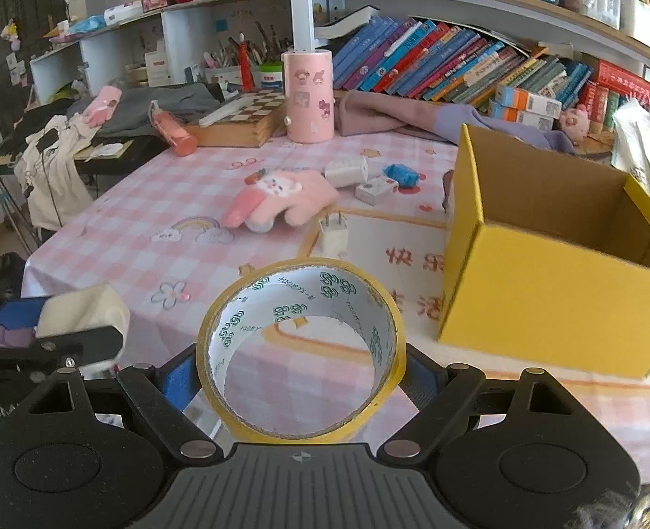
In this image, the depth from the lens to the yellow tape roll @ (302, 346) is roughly 27 centimetres.
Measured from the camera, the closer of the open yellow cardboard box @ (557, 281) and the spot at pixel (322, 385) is the open yellow cardboard box @ (557, 281).
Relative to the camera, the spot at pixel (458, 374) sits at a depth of 9 centimetres.
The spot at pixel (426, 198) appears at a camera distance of 44 centimetres.
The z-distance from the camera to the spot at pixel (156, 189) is 47 centimetres.
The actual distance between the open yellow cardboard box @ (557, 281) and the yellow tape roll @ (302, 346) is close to 19 centimetres.
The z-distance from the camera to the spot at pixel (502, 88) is 58 centimetres.
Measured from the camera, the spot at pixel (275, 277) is 14 centimetres away.
